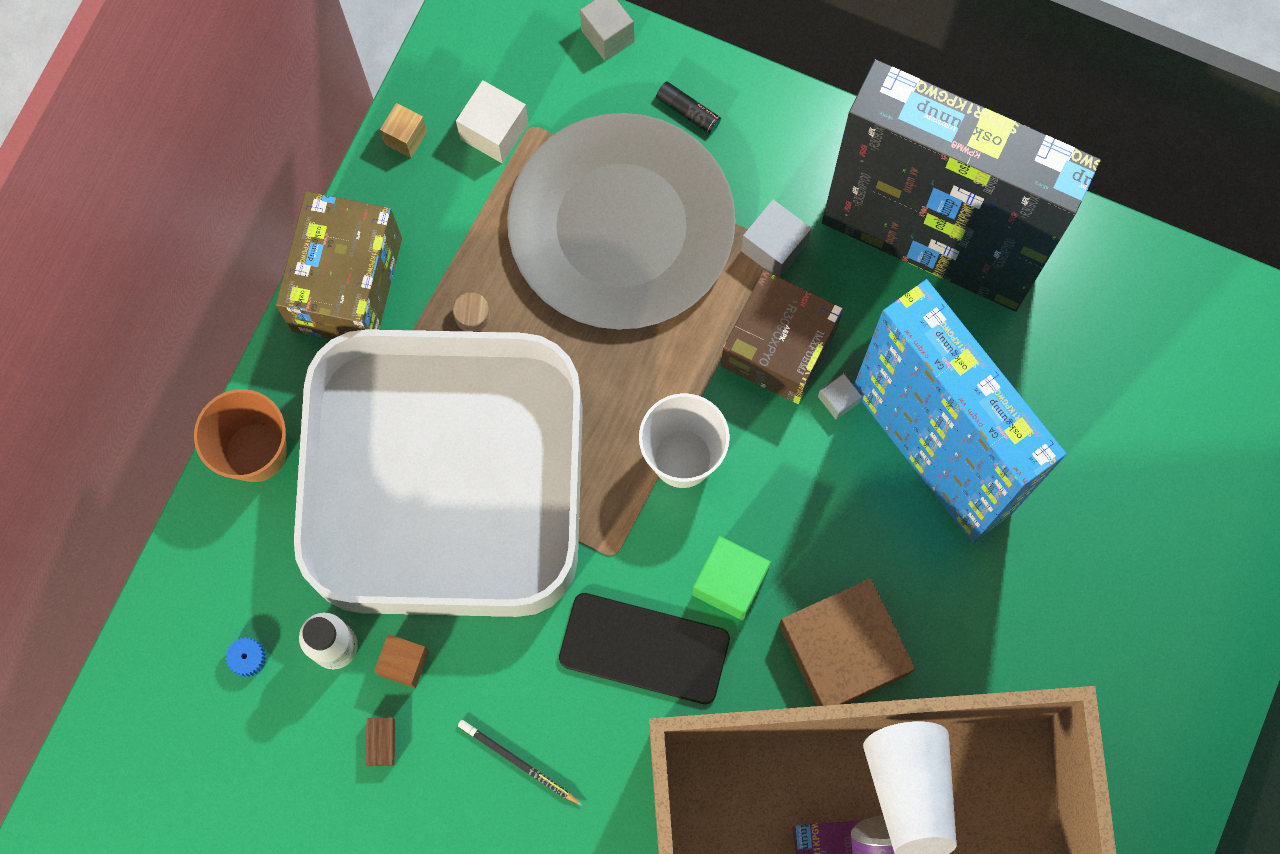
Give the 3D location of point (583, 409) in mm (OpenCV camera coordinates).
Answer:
(-57, -18, 2019)

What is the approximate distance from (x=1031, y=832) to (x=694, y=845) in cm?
32.4

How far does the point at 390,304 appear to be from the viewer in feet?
6.722

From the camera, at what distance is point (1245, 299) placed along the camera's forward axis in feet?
6.706

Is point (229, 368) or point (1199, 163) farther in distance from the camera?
point (229, 368)

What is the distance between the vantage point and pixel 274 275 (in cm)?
274.0

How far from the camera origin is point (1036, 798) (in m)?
1.925

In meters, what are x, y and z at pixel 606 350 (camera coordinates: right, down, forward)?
(-0.034, -0.078, 2.033)

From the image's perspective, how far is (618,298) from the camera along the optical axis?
2.037m

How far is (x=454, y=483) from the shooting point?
1999mm

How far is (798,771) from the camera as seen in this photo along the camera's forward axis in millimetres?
1932

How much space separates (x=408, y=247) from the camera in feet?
6.769

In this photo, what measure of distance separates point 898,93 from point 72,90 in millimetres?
788

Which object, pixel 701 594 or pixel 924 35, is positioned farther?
pixel 924 35

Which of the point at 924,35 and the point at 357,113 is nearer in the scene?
the point at 924,35

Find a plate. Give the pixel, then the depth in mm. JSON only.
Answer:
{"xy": [621, 221], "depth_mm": 2061}

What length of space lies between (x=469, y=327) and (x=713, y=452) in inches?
10.98

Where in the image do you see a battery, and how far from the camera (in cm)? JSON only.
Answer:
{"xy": [688, 107], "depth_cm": 207.5}

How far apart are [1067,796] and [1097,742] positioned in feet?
0.409
